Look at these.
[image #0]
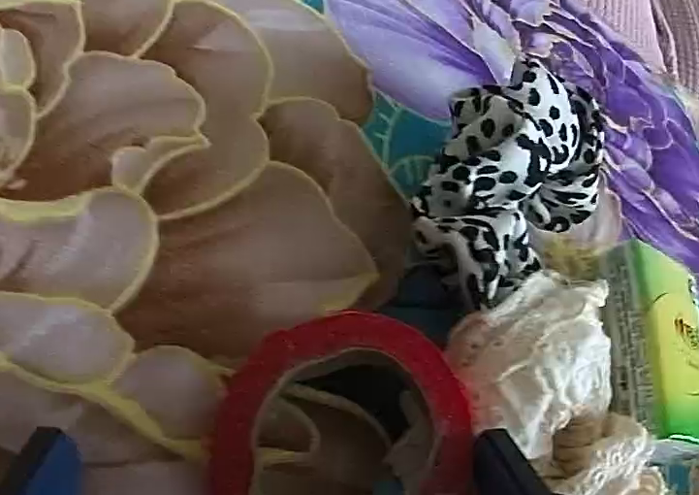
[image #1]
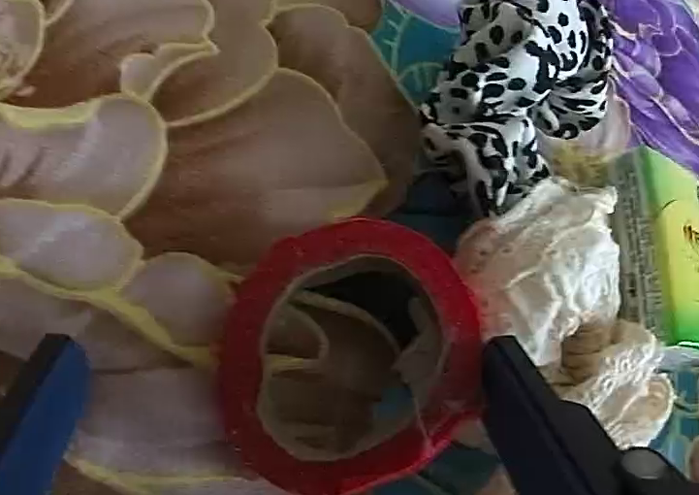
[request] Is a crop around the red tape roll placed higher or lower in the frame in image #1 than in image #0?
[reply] Higher.
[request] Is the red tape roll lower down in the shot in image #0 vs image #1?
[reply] Yes.
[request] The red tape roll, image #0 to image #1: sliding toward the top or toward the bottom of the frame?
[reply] Toward the top.
